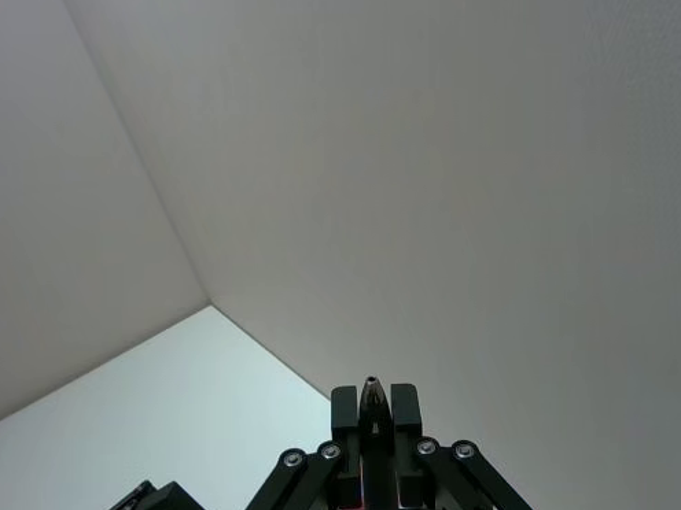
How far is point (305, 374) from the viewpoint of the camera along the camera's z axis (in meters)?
0.583

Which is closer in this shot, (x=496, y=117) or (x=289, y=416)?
(x=496, y=117)

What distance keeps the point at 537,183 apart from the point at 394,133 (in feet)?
0.264

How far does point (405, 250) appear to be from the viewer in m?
0.291

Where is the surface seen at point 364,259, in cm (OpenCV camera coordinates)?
(1.5, 0.3, 33.9)

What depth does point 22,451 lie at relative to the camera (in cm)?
68.4

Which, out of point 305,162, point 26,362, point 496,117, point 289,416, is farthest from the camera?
point 26,362

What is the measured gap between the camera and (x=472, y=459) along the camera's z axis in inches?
5.60

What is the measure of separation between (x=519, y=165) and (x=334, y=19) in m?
0.115

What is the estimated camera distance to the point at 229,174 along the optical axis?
0.484 meters

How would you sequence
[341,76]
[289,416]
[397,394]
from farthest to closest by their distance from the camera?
[289,416] → [341,76] → [397,394]

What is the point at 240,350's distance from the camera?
701mm

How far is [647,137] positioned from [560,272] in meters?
0.066

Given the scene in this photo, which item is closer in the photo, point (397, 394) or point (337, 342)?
point (397, 394)

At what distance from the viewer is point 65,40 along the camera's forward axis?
717 millimetres

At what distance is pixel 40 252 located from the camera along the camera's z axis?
738 mm

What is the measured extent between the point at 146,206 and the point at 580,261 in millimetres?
726

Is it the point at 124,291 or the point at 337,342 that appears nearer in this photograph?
the point at 337,342

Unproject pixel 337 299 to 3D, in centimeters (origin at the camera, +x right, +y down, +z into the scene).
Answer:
(-0.2, 3.4, 41.5)

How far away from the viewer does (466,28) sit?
18.1cm

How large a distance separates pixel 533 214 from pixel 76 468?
0.608 metres

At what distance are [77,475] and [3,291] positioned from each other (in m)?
0.274

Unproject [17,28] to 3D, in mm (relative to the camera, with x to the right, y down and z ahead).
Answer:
(-407, -287, 685)
